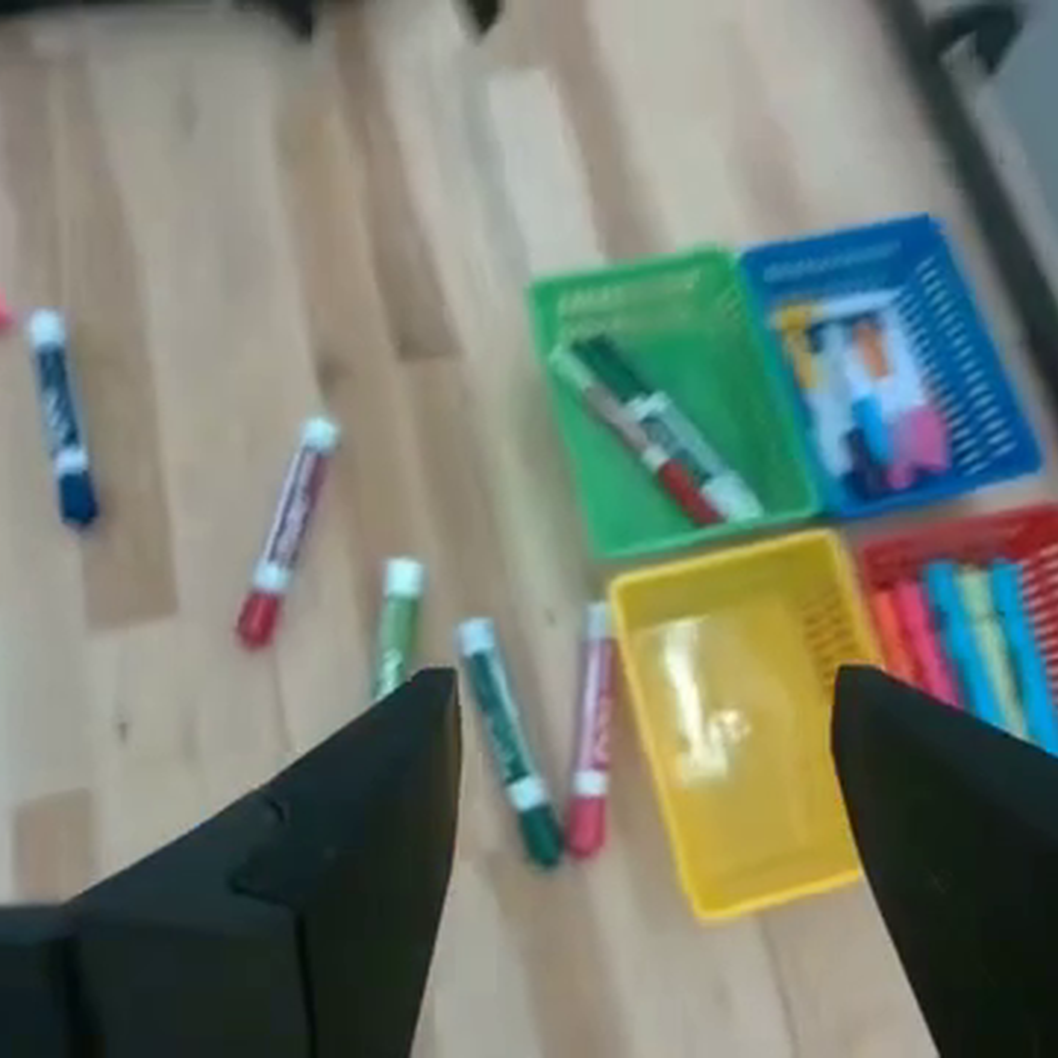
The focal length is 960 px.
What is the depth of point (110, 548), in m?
0.484
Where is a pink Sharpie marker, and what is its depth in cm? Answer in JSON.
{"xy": [274, 568], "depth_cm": 46.9}
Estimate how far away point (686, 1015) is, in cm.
42.9
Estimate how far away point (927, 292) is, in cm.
51.8
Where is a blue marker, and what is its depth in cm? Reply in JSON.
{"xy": [45, 327], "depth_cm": 50.4}
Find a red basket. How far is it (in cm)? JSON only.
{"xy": [1027, 533], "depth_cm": 46.2}
